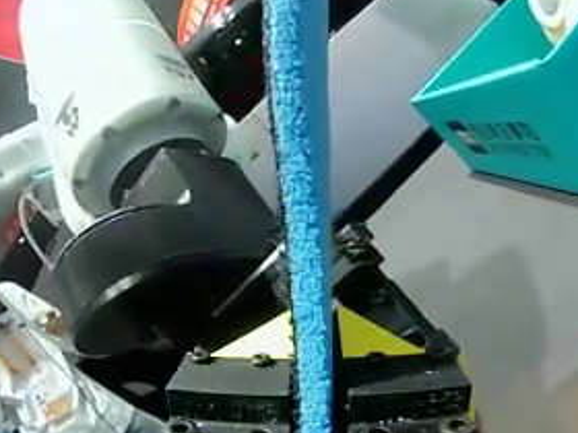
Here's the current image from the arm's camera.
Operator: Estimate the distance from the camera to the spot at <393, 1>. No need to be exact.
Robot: 69 cm
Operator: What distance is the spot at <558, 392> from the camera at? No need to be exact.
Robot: 21 cm
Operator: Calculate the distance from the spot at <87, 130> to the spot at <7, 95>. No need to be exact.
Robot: 627 cm
